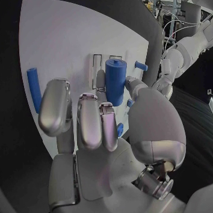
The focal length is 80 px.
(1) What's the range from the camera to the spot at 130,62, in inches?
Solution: 8.9 in
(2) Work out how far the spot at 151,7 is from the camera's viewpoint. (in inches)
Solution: 29.2 in
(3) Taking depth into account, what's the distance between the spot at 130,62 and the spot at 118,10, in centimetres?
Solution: 12.7 cm
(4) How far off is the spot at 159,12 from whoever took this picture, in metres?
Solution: 0.797 m
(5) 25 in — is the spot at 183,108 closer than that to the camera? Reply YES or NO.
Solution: NO
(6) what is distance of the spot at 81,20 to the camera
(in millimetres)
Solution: 100 mm
